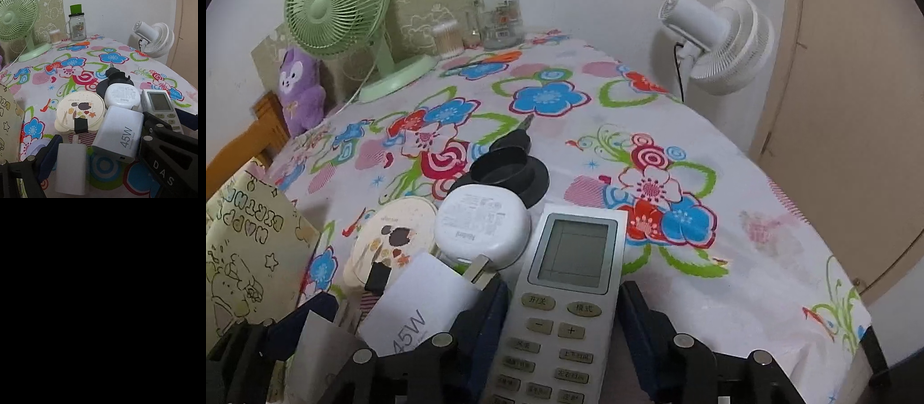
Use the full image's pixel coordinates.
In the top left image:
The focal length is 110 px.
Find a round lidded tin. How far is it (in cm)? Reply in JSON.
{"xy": [80, 108], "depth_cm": 15.3}
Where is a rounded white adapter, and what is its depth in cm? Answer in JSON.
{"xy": [122, 96], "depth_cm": 14.8}
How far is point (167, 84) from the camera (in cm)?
19.8
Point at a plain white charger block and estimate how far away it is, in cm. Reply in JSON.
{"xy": [71, 167], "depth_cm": 7.6}
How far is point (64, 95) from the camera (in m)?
0.19
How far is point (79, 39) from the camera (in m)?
0.43
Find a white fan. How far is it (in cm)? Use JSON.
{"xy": [155, 35], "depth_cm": 52.3}
